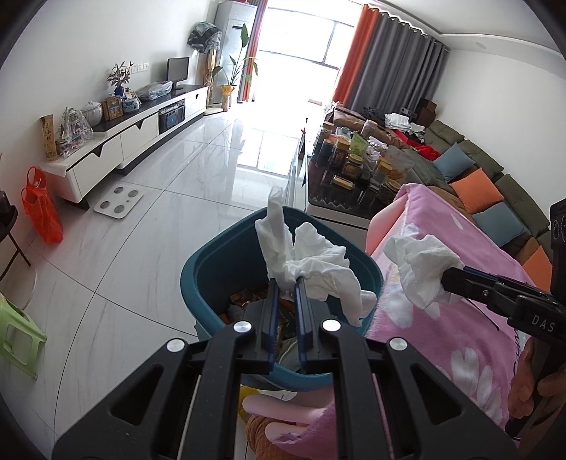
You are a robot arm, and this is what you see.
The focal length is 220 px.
What is the distance between the camera and the surface at column 276, row 127? Reply in plain English.
Answer:
It's roughly 8.5 feet from the lens.
What is the distance between the camera and the surface at column 295, row 147? Reply in plain English.
Answer:
It's roughly 7.3 feet from the lens.
What is the distance between the camera and the surface at column 428, row 118? Reply in plain English.
Answer:
It's roughly 8.3 feet from the lens.
What is the distance between the camera and the surface at column 325, row 80? Reply in plain English.
Answer:
It's roughly 10.4 feet from the lens.
What is the distance between the camera and the surface at column 220, row 246? Reply in plain English.
Answer:
It's roughly 0.8 feet from the lens.
What is the distance between the camera and the surface at column 454, row 148? Reply in plain English.
Answer:
It's roughly 5.6 feet from the lens.
Is the surface at column 324, row 330 at less than 0.1 feet from the camera?
Answer:
No
How far apart, point to point, are the surface at column 220, row 246 and the surface at column 454, row 148? Reply in plain English.
Answer:
Somewhere around 8.3 feet.
